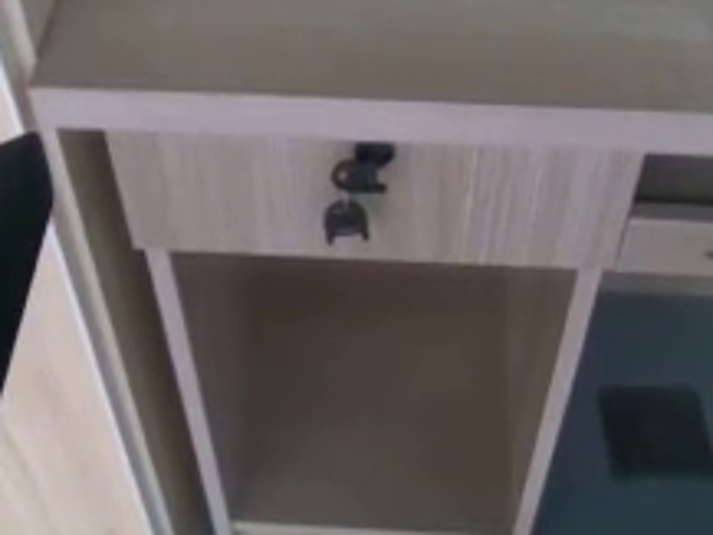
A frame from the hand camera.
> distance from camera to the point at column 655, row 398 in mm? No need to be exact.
1088
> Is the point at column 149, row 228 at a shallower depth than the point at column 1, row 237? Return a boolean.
False
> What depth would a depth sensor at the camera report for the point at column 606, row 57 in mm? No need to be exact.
515
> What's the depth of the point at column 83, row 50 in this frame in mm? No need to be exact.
510
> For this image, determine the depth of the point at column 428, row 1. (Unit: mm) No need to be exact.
537
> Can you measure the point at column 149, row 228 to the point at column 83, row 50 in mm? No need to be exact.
114
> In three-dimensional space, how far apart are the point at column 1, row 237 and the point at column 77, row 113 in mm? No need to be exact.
407
